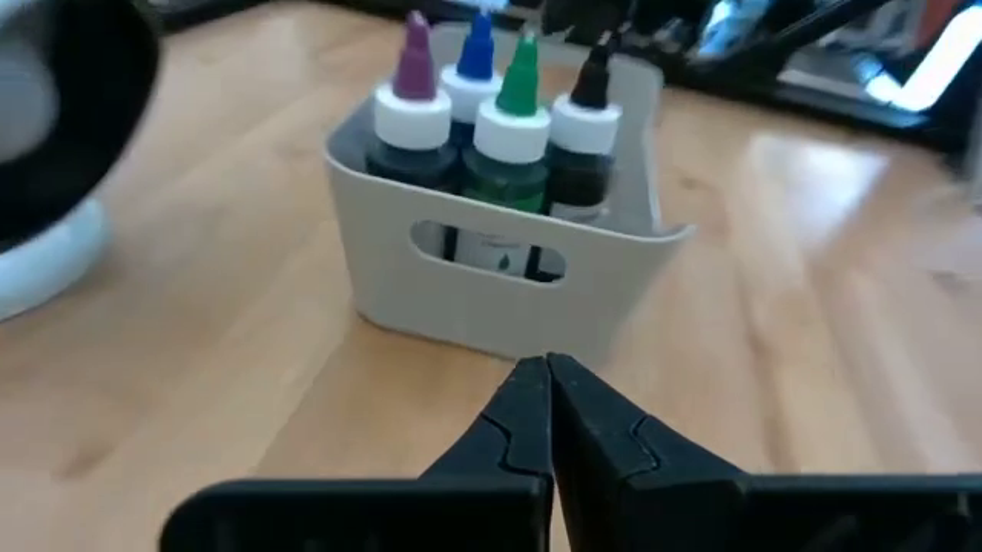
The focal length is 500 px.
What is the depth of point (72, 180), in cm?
20.4
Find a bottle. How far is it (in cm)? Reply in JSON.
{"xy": [507, 170], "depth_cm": 18.0}
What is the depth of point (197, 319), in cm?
21.7
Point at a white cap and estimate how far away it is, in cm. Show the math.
Pixel: (410, 120)
Edges: (375, 116), (450, 116)
Size in the image = 450 - 375 = 75 px
Physical size ~ 2.6 cm
Depth = focal length * physical size / size in the image = 500 * 2.6 / 75 = 17.3 cm
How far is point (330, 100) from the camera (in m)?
0.396
